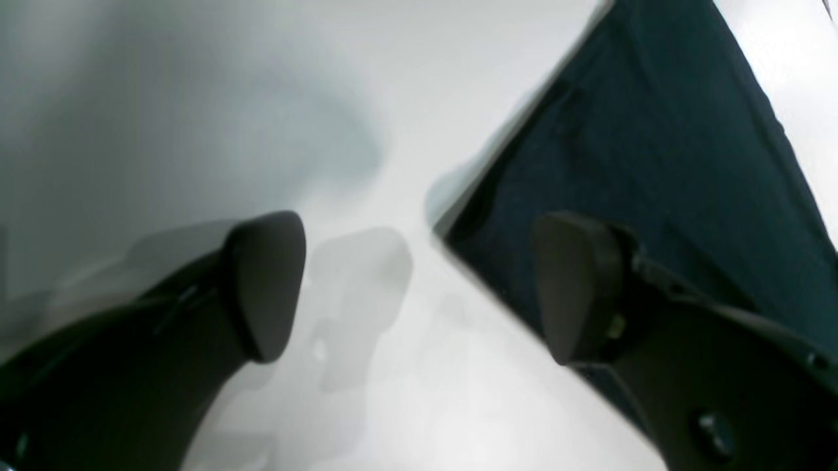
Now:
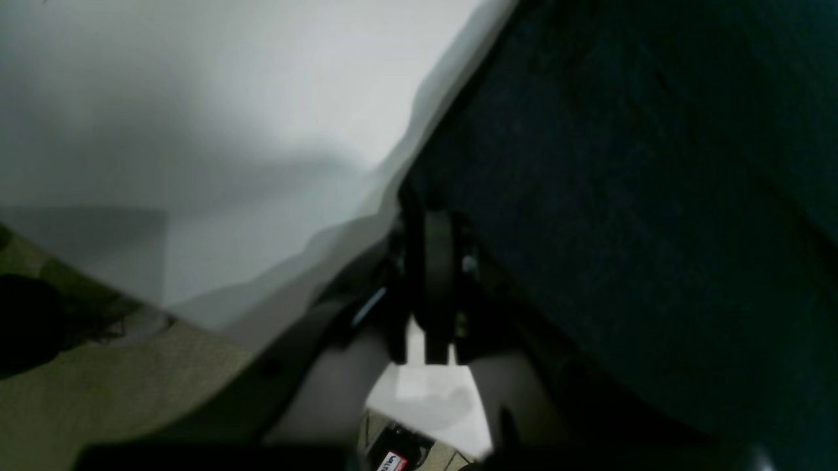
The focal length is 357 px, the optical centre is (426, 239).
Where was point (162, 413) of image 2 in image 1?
out of view
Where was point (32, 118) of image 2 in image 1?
out of view
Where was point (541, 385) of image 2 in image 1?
on the gripper
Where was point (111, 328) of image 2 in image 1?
out of view
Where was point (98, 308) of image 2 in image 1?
out of view
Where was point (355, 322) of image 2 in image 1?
on the gripper
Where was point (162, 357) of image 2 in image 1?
out of view
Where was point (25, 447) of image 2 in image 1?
out of view
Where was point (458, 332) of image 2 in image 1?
on the gripper
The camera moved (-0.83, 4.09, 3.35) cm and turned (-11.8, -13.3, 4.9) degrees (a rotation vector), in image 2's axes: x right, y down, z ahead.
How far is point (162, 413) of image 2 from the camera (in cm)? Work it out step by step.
In image 1: out of view, so can't triangulate
Estimated depth: about 75.9 cm
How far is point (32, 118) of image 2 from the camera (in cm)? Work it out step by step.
In image 1: out of view, so can't triangulate
Estimated depth: about 9.9 cm
